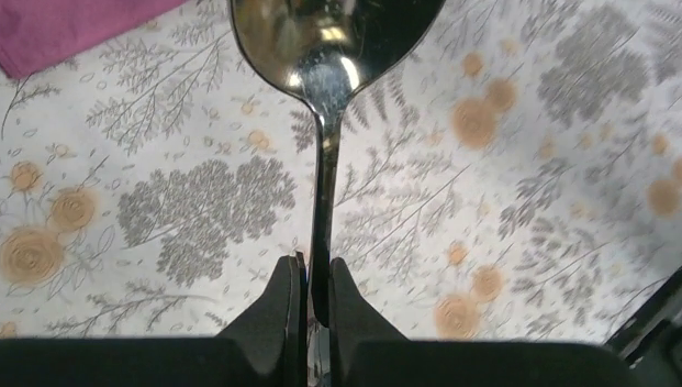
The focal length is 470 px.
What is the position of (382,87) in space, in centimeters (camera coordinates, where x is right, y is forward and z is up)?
(3.5, 40.6, 9.0)

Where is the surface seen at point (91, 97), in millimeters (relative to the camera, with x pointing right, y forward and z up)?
(-182, 337, 70)

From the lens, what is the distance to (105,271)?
0.323m

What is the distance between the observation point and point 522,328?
413 millimetres

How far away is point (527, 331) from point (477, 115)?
0.195 meters

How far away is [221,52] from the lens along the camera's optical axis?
37.0 centimetres

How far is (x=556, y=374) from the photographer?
0.108 ft

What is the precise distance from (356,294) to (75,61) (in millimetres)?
325

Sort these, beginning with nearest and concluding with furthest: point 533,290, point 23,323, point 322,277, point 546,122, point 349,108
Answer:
point 322,277
point 23,323
point 349,108
point 533,290
point 546,122

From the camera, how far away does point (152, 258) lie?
333 mm

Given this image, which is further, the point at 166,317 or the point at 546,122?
the point at 546,122

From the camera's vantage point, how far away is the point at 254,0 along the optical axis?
0.380ft

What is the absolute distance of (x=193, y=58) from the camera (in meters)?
0.363

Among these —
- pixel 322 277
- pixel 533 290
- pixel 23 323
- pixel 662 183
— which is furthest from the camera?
pixel 662 183

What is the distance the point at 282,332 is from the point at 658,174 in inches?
20.45

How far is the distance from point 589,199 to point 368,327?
433 millimetres

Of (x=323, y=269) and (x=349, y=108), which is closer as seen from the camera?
(x=323, y=269)

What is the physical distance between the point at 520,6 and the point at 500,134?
0.133 metres

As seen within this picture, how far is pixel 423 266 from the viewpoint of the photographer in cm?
39.4

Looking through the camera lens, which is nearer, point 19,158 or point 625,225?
point 19,158

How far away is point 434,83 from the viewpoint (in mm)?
422

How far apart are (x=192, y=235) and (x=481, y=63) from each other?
0.298 meters

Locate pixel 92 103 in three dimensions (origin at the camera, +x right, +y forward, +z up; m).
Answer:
(-0.181, 0.337, 0.065)
